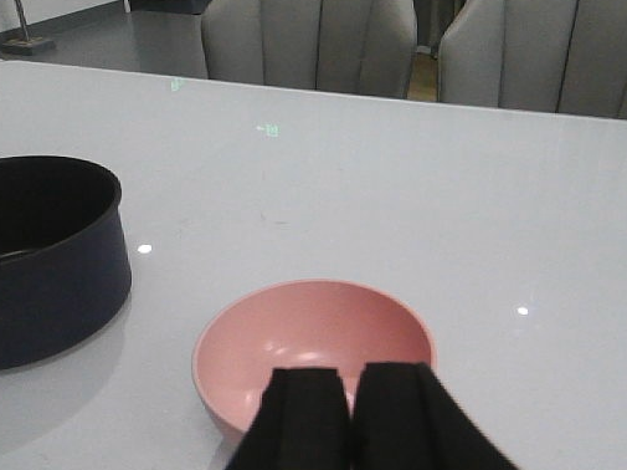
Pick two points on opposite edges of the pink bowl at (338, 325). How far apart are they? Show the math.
Real span ≈ 14.1 cm
Opposite edges: (196, 381), (414, 314)
Apparent span = √((414 - 196)² + (381 - 314)²) = 228 px
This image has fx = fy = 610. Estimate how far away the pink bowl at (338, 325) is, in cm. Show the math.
Distance = focal length × real span / apparent span = 610 × 14.1 / 228 = 37.7 cm
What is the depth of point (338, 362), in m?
0.41
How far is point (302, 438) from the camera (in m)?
0.09
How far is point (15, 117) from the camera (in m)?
0.84
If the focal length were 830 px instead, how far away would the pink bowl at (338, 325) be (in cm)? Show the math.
Distance = focal length × real span / apparent span = 830 × 14.1 / 228 = 51.3 cm
